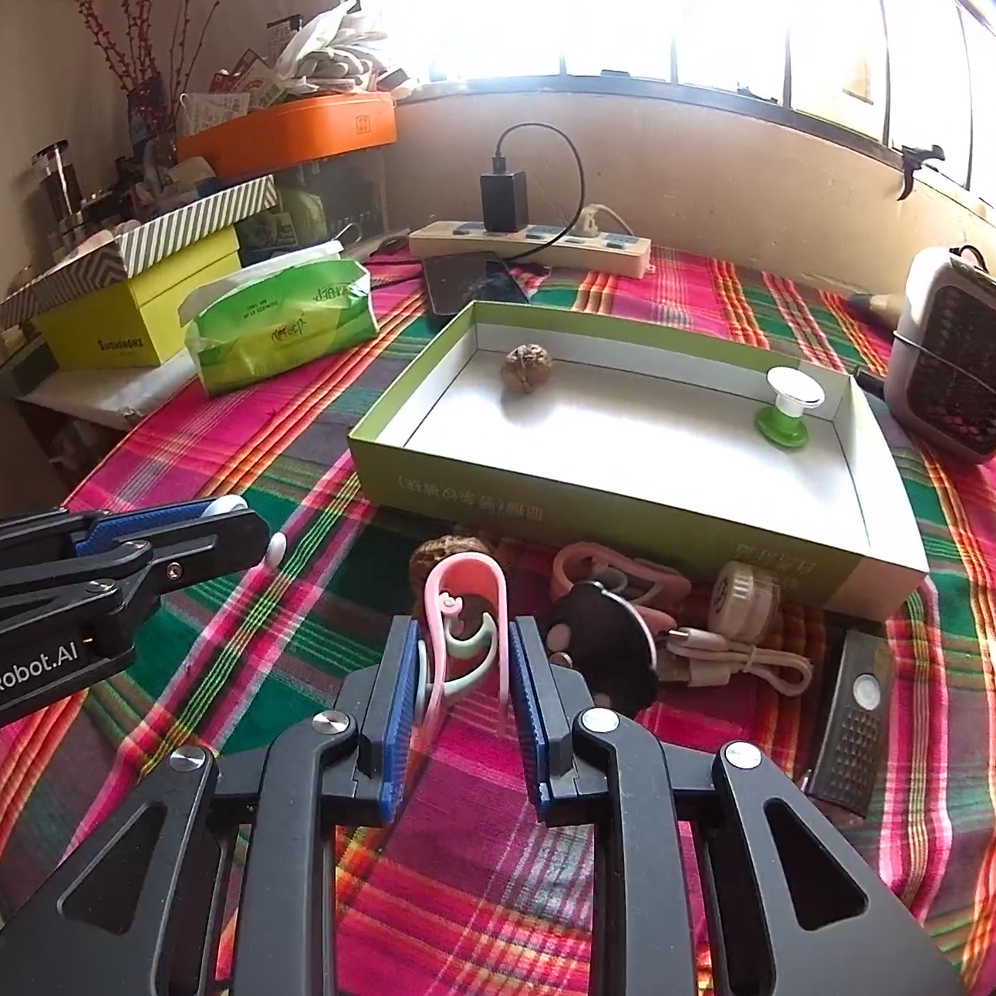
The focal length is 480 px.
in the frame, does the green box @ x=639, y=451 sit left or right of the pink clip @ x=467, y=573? right
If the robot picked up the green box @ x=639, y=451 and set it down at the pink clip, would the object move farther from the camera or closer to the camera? closer
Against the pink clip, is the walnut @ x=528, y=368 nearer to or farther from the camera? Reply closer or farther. farther
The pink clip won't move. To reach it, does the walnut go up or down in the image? down
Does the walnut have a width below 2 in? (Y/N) Y
